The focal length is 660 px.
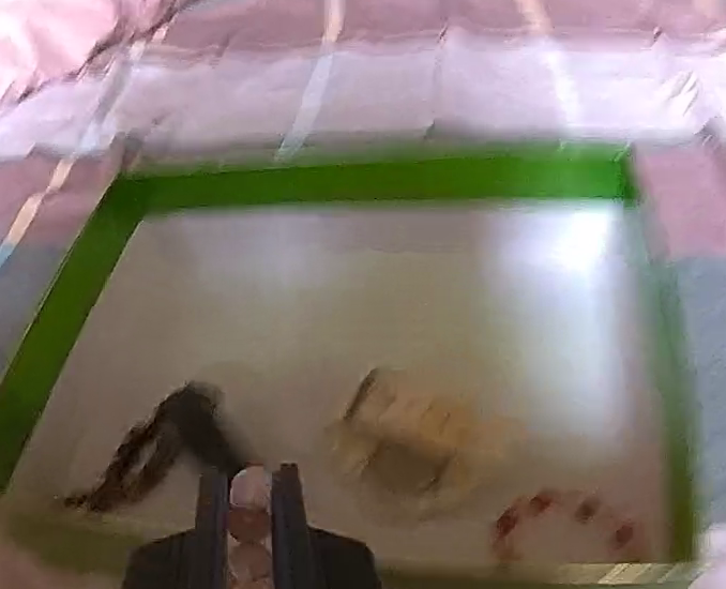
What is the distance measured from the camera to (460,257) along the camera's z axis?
0.362 m

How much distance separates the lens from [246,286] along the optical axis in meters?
0.374

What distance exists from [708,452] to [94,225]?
32.4 centimetres

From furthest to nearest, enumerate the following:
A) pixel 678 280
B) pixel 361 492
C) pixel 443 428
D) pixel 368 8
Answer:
pixel 368 8, pixel 678 280, pixel 361 492, pixel 443 428

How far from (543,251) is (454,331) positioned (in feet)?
0.229

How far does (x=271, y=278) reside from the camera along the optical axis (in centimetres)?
37.5

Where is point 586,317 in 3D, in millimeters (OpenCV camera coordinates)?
(115, 11, 324)

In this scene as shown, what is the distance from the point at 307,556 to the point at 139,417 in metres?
0.253

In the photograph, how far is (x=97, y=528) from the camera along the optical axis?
206mm

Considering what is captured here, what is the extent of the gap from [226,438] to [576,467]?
14.9cm

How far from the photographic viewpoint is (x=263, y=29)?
0.633m

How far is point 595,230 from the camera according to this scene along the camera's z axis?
33.6 cm

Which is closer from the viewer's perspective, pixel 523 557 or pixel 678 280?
pixel 523 557

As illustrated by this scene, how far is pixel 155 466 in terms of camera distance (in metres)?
0.296

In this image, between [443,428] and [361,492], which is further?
[361,492]

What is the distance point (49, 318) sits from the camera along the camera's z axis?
0.289 meters

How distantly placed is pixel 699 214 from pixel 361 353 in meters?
0.223

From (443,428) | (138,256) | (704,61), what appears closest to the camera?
(443,428)

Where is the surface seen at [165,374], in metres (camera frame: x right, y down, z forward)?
(-0.104, 0.042, 0.338)

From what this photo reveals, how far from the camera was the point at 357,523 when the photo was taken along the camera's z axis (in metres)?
0.267

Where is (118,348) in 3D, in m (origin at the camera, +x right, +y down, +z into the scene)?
(-0.135, 0.030, 0.347)

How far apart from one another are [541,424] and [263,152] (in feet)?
0.954

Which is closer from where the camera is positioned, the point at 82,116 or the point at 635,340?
the point at 635,340
